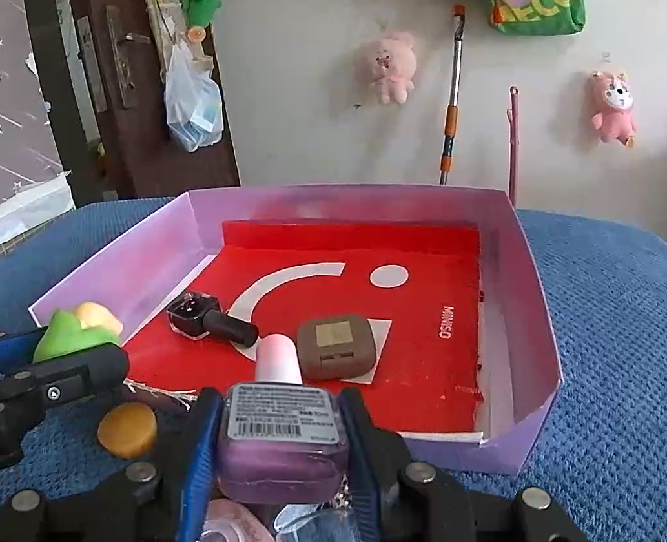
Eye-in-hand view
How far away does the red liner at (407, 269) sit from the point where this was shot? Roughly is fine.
About 0.34 metres.
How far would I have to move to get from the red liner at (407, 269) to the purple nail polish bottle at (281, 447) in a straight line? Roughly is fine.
About 0.26 metres.
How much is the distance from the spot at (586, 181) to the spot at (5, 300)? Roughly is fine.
About 1.58 metres.
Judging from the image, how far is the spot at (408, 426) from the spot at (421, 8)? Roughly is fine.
About 1.31 metres.
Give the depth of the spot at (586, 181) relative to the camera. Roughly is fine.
About 1.17 metres.
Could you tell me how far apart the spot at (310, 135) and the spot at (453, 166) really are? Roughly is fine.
About 0.54 metres.
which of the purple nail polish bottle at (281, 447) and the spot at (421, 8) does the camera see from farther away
The spot at (421, 8).
